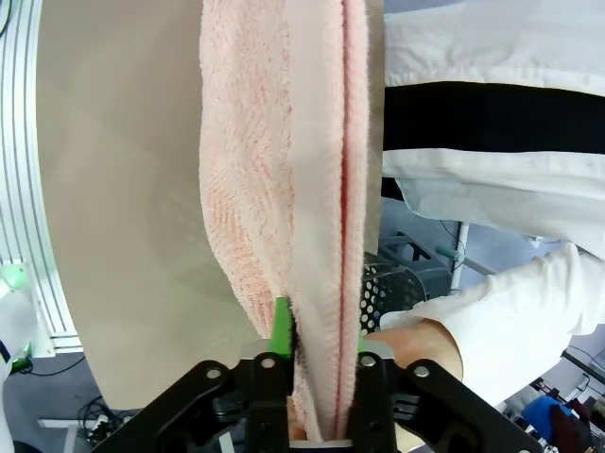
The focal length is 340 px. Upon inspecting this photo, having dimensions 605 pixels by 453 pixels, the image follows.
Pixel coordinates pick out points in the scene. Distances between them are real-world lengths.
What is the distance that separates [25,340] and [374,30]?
0.939 m

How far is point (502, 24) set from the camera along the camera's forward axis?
345mm

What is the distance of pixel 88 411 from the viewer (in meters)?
1.468

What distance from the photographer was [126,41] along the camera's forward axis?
411mm

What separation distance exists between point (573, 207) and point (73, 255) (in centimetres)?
73.2

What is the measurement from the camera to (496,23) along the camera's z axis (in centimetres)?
35.3

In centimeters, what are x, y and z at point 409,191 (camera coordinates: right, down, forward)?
(19.9, -7.8, 61.8)

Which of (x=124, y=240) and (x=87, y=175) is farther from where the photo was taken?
(x=124, y=240)

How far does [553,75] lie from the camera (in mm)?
299

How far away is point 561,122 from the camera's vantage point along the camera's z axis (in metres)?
0.311

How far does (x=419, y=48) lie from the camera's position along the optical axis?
0.489 metres

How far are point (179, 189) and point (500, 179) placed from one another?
47.4 cm

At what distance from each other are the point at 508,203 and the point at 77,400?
208.9 centimetres

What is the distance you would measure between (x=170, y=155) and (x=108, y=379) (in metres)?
0.452

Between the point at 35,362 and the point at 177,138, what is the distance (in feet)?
5.536

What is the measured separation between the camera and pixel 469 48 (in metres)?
0.403

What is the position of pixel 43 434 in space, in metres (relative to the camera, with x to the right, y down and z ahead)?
(-1.601, 1.247, 1.382)

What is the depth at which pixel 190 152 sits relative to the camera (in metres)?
0.498

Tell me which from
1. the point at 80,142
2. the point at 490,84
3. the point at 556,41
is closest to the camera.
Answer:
the point at 556,41

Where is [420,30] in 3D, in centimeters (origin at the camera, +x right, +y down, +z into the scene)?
(19.8, -34.4, 48.7)

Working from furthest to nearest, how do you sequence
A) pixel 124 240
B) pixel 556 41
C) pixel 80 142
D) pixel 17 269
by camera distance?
pixel 17 269
pixel 124 240
pixel 80 142
pixel 556 41

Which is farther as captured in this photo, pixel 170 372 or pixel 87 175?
pixel 170 372

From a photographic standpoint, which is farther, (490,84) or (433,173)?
(433,173)
